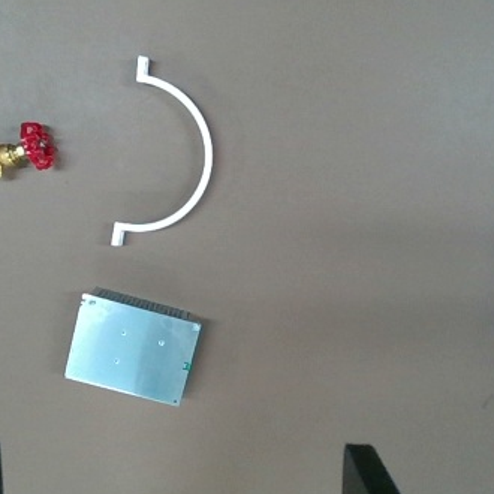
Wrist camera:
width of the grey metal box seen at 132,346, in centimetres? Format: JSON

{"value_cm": 13.0}

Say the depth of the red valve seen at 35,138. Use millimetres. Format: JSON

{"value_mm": 585}

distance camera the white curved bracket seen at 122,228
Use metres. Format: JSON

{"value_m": 0.615}

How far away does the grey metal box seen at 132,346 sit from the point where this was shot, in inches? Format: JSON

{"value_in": 24.6}

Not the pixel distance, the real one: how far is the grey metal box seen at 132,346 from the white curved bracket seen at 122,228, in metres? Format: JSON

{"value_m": 0.128}

